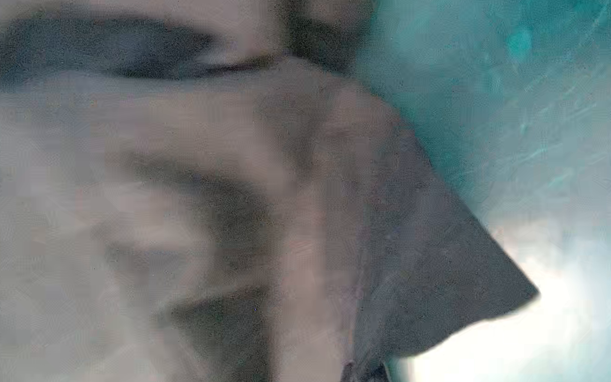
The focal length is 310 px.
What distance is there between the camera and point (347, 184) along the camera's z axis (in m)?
0.12

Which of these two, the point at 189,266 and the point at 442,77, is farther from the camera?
the point at 189,266

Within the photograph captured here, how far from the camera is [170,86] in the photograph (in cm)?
12.3

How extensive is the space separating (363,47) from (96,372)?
193mm

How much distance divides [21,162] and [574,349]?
233 millimetres

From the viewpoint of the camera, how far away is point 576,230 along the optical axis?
9.3 cm

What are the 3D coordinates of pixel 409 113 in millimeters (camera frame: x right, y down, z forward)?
(38, -26, 108)

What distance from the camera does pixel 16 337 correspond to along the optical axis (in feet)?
0.61

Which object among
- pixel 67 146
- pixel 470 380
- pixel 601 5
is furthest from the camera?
pixel 67 146

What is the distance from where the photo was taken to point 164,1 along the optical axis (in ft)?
0.40

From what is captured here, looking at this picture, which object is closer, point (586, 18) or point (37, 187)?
point (586, 18)

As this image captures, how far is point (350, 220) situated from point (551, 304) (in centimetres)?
8.1

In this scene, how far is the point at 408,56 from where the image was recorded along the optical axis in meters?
0.10

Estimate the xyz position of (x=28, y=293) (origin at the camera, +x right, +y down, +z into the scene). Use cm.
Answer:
(-13.6, 4.9, 17.8)

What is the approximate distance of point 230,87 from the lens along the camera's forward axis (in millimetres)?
116

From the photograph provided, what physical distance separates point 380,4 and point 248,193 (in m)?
0.08

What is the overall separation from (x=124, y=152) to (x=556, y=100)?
0.503 feet

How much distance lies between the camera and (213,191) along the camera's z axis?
12.5 cm

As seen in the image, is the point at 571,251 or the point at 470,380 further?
the point at 470,380

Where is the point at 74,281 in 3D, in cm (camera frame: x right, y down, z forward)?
(-10.6, 4.0, 16.4)

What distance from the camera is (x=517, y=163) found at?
0.319 feet

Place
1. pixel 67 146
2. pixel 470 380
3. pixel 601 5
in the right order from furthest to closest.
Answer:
pixel 67 146 > pixel 470 380 > pixel 601 5

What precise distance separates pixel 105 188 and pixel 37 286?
3.18 inches
